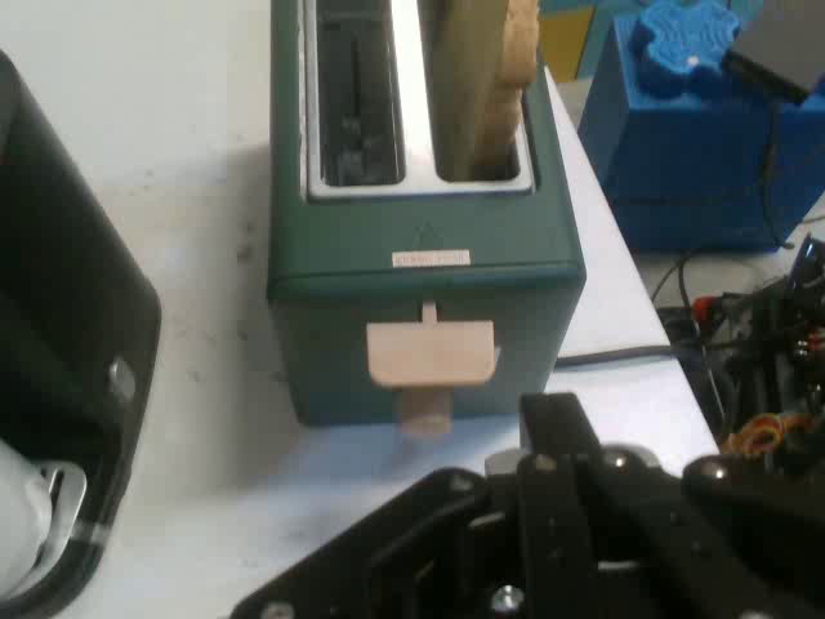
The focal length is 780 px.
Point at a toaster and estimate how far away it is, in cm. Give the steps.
Pixel: (426, 258)
Edge pixels: (272, 212), (571, 212)
Apparent size = 571 − 272 = 299 px
Real size ≈ 12.3 cm
Depth = focal length × real size / apparent size = 780 × 12.3 / 299 = 32.1 cm
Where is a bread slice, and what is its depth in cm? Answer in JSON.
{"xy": [489, 65], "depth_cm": 32.6}
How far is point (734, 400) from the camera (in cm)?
80.3
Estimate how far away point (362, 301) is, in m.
0.307
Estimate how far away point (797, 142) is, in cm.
97.1
